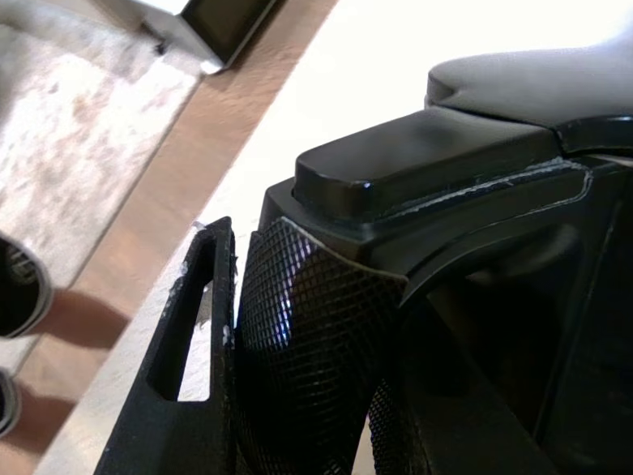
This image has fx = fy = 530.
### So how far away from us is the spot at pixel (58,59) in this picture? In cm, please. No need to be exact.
It's 217 centimetres away.

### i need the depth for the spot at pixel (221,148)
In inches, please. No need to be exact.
Roughly 62 inches.

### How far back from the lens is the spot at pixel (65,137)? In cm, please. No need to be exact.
Depth: 196 centimetres.

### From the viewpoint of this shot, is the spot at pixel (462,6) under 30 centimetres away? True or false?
False.

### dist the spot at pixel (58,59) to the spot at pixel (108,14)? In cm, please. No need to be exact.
Roughly 68 centimetres in a straight line.

